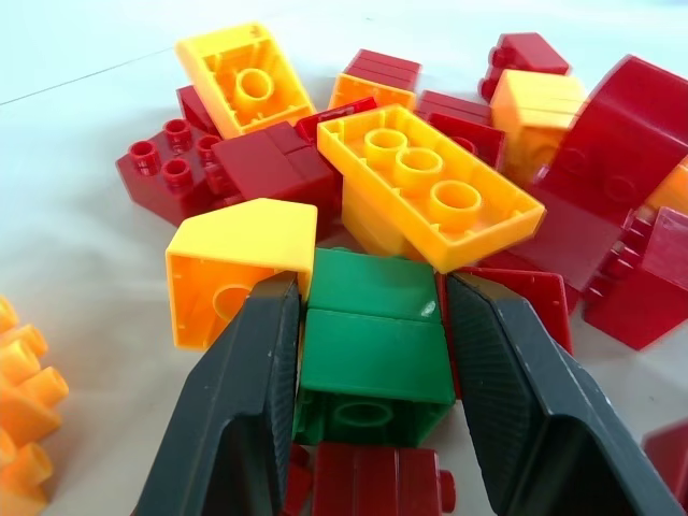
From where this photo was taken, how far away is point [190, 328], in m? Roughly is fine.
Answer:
0.11
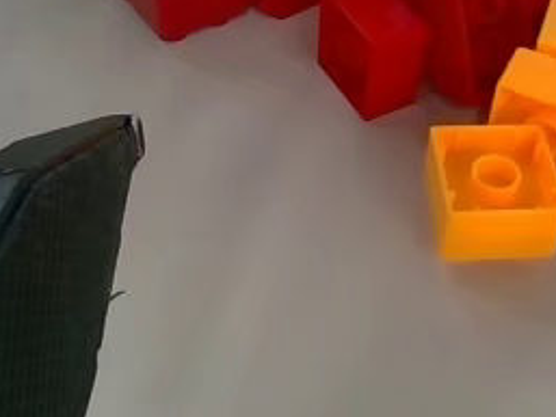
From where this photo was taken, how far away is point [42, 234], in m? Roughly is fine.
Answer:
0.08
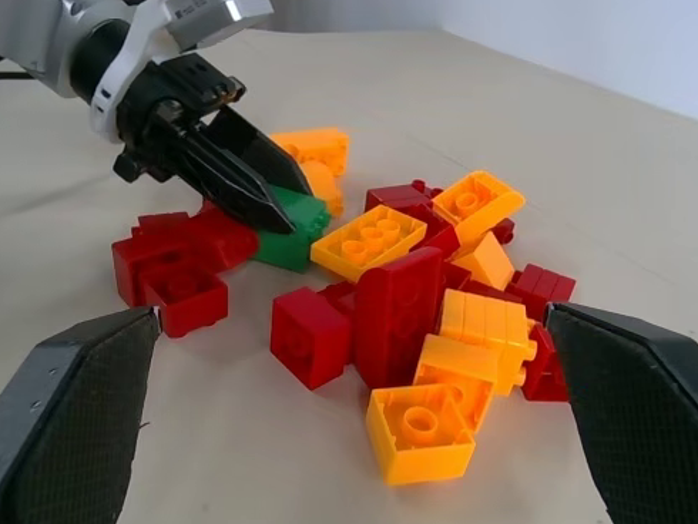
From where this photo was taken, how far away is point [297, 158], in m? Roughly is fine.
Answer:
0.37
